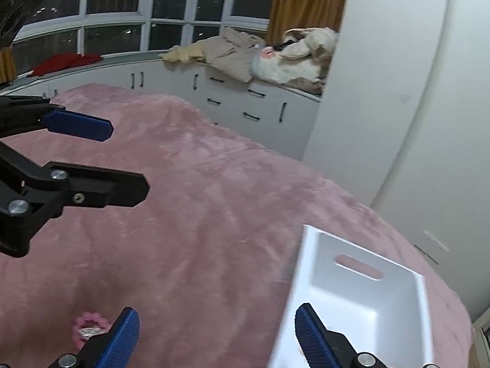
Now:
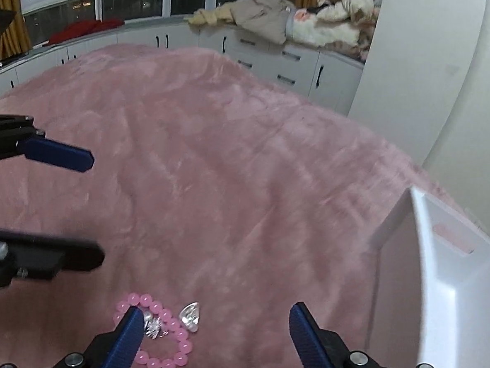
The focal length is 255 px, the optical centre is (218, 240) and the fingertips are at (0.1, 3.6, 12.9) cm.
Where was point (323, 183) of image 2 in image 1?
[246, 224]
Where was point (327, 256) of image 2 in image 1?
[236, 286]
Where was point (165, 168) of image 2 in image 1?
[117, 214]
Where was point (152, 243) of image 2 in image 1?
[103, 275]
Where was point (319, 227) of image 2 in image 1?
[235, 263]
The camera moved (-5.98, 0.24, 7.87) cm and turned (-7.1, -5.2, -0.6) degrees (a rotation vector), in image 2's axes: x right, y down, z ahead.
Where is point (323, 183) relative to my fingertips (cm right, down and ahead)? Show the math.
Same point in image 1: (246, 224)
Lens distortion: too large to triangulate
Estimated depth: about 31.7 cm
Right of the camera: about 14.2 cm
Down from the camera: about -7.8 cm
From the fingertips = (right, down, depth) - fingertips = (14.2, -7.8, 31.7) - (0.1, 3.6, 12.9) = (14.1, -11.4, 18.8) cm
Is that point where the fingertips would close? no
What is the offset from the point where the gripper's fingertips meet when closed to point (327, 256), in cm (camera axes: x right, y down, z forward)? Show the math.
Same point in image 1: (236, 286)
Lens distortion: too large to triangulate
Estimated depth: about 25.4 cm
Right of the camera: about 11.6 cm
Down from the camera: about 1.6 cm
From the fingertips = (right, down, depth) - fingertips = (11.6, 1.6, 25.4) - (0.1, 3.6, 12.9) = (11.5, -2.0, 12.5) cm
Is that point where the fingertips would close? no
